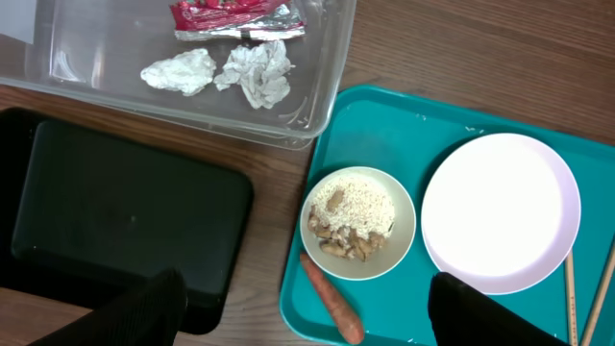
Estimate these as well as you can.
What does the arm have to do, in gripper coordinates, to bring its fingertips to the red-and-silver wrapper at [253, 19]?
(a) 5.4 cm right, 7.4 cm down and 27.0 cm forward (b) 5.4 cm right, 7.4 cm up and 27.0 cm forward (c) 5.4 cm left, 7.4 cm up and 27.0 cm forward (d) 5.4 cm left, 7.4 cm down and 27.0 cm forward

(c) 5.4 cm left, 7.4 cm up and 27.0 cm forward

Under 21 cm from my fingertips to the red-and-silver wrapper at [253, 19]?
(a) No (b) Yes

(a) No

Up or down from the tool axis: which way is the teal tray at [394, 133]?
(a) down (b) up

(a) down

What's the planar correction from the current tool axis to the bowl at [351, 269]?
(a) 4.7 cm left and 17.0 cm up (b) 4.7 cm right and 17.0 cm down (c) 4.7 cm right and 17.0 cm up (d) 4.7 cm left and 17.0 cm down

(b) 4.7 cm right and 17.0 cm down

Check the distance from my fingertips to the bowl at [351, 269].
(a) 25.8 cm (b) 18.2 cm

(a) 25.8 cm

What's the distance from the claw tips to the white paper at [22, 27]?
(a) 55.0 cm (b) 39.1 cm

(b) 39.1 cm

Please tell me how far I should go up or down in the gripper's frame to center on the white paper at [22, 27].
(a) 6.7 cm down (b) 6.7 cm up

(b) 6.7 cm up

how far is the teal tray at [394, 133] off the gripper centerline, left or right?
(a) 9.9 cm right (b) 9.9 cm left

(a) 9.9 cm right

